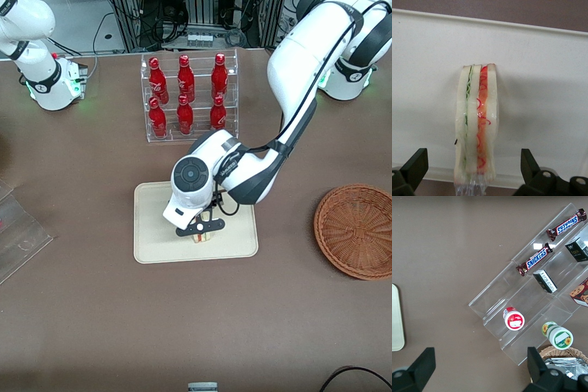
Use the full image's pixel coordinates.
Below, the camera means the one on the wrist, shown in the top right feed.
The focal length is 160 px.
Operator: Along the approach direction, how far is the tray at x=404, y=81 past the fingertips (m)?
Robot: about 0.086 m
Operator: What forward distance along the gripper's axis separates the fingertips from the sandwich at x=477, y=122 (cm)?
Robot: about 0.7 cm
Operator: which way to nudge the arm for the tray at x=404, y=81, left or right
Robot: left
